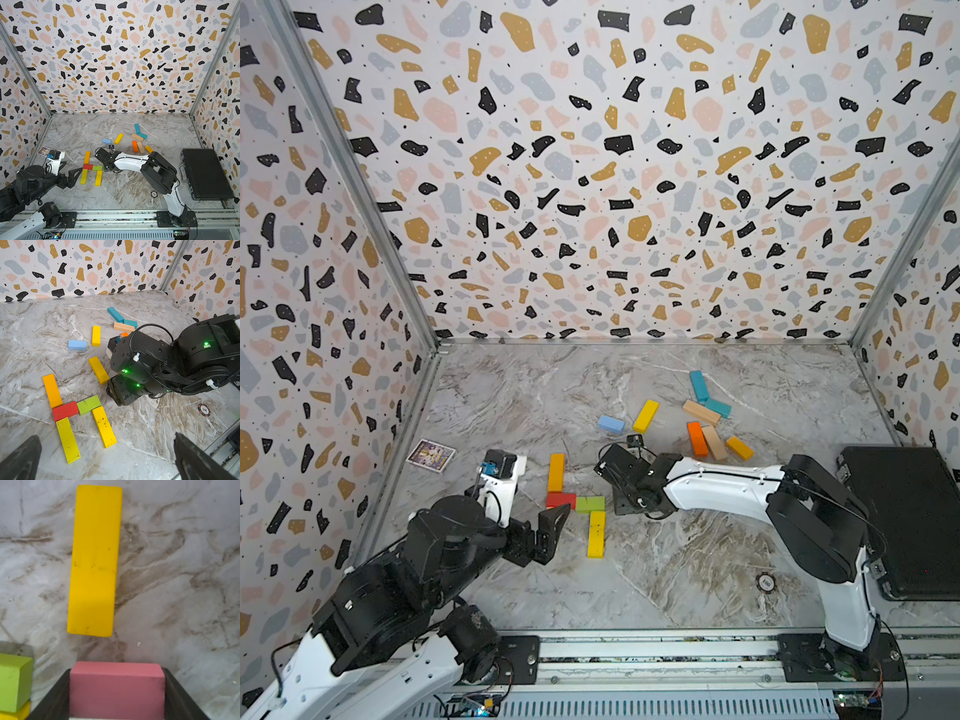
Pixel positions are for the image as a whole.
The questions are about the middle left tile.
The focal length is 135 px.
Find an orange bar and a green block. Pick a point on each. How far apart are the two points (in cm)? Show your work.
Orange bar: pixel (52, 390), depth ≈ 35.8 cm
Green block: pixel (88, 404), depth ≈ 35.6 cm
Gap in the image plane ≈ 10.1 cm
Depth gap = 35.8 - 35.6 = 0.2 cm
Distance = √(gap in the image plane² + depth gap²) = √(10.1² + 0.2²) = 10.1 cm
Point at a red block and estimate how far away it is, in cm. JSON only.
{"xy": [65, 410], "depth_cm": 33.6}
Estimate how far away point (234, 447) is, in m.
0.379
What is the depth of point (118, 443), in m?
0.331
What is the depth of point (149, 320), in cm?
64.2
